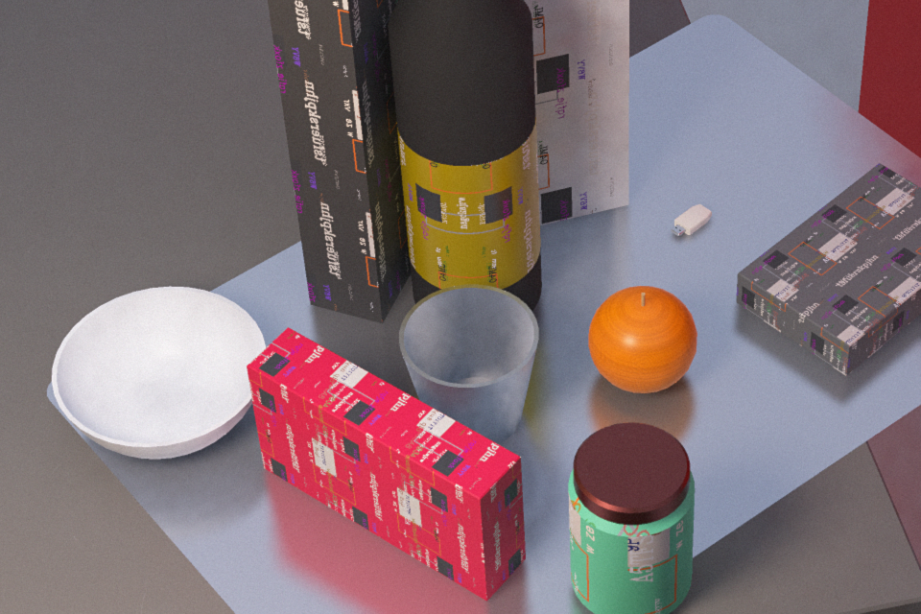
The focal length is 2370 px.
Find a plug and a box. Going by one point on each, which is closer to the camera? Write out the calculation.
Plug: pixel (691, 220), depth ≈ 163.4 cm
Box: pixel (389, 462), depth ≈ 139.7 cm
Compare the depths: 139.7 < 163.4
Answer: box
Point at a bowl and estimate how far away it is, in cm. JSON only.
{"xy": [157, 371], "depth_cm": 156.4}
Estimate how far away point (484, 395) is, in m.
1.46
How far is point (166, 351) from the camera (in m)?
1.57
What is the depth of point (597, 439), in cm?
136.8
